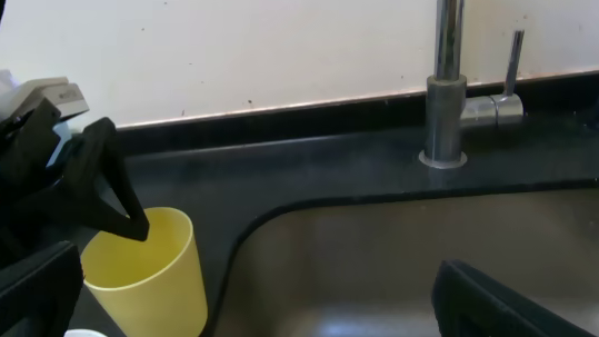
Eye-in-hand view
Forward distance along the approach axis, fingertips to the yellow cup?
(A) 3 in
(B) 5 in
B
How much left-right adjustment before the fingers are lined up with the yellow cup?
(A) 4 in to the right
(B) 4 in to the left
B
